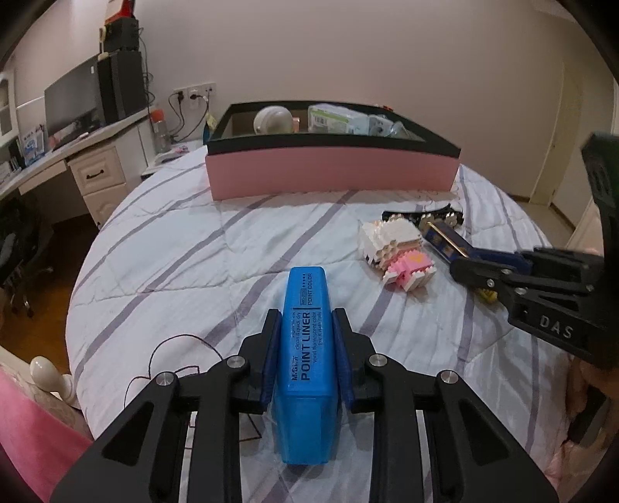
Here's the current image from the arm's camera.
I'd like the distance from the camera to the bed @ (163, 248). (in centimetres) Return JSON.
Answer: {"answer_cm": 15.9}
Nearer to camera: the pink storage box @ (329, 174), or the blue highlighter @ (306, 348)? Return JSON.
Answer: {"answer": "blue highlighter"}
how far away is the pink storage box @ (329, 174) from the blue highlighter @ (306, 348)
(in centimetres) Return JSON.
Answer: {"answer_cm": 17.1}
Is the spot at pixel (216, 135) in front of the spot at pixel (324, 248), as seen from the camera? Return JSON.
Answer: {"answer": false}
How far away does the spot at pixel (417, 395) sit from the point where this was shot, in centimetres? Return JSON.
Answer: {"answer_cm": 6.0}
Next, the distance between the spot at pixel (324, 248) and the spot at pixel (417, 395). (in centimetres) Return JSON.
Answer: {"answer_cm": 11.9}
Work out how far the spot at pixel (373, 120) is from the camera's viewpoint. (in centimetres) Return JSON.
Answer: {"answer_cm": 28.1}
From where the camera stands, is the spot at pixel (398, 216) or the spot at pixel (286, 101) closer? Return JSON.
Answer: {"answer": "spot at pixel (398, 216)"}
